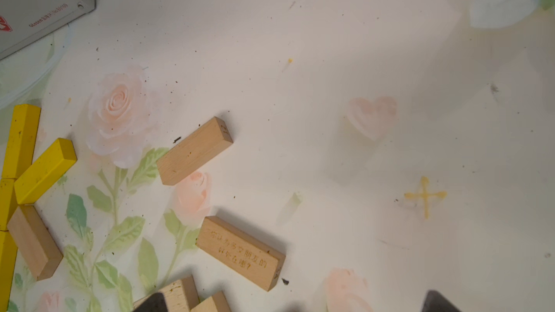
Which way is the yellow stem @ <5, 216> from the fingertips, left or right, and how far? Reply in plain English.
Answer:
The sideways correction needed to align the end effector with the yellow stem @ <5, 216> is 36.2 cm left.
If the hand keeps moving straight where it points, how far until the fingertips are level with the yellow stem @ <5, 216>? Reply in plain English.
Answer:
The approach depth from the fingertips to the yellow stem @ <5, 216> is about 19.1 cm.
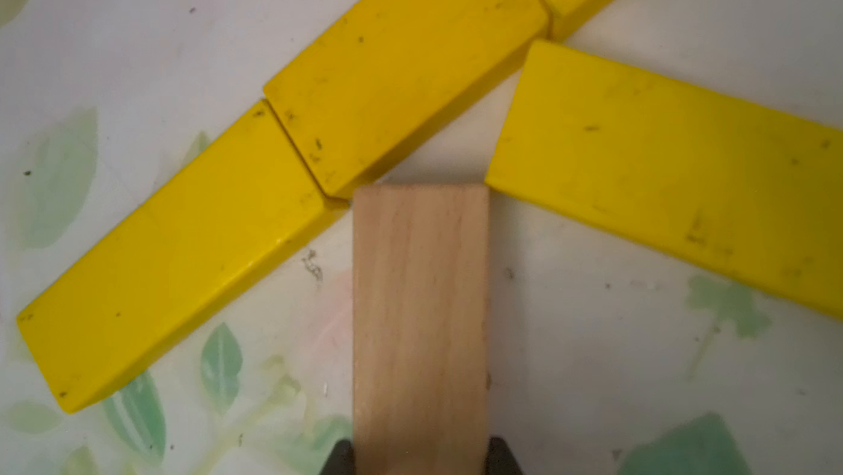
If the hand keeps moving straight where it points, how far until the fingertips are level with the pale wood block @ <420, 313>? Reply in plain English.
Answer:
The approach depth from the fingertips to the pale wood block @ <420, 313> is about 0.6 cm.
